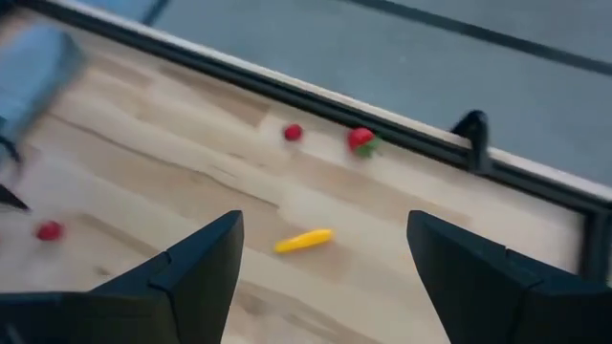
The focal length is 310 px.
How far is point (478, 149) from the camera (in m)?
0.351
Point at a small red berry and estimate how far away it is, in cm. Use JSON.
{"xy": [50, 233], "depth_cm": 35.4}
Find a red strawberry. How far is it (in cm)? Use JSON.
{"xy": [361, 138], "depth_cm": 36.7}
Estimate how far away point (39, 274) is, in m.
0.353
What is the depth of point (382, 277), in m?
0.341
